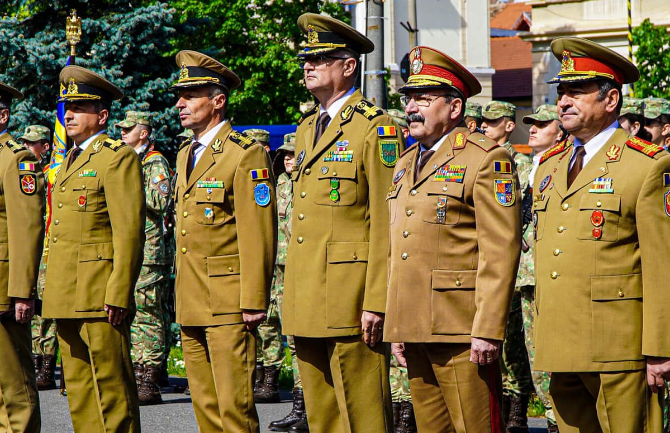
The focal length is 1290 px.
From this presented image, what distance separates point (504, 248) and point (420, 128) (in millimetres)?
736

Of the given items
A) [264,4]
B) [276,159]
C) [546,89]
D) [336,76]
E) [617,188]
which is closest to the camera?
[617,188]

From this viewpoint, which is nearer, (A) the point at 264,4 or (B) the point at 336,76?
(B) the point at 336,76

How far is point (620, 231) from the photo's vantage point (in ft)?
17.5

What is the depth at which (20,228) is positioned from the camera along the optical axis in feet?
25.9

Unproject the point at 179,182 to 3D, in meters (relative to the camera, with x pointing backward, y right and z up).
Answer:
(-7.03, -0.84, 0.18)

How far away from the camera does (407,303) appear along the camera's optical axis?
588 cm

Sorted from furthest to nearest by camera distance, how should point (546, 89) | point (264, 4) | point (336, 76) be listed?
point (546, 89) → point (264, 4) → point (336, 76)

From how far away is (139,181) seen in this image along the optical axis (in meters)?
7.41

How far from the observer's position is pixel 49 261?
7.43 metres

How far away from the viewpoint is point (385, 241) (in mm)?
6195

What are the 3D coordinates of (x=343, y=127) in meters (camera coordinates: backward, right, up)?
(-6.34, 0.04, 0.44)

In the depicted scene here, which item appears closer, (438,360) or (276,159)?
(438,360)

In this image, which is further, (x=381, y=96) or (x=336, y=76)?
(x=381, y=96)

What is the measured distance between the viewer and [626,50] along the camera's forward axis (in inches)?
1394

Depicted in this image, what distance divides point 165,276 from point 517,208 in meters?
6.48

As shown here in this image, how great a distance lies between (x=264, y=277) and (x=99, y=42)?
12.0m

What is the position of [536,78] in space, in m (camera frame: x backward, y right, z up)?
(-42.43, 6.60, 4.52)

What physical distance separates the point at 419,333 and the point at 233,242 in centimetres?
140

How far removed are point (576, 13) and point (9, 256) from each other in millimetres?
30554

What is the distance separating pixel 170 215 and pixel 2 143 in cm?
269

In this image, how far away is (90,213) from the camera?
7.37 m

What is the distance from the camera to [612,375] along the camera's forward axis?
532 centimetres
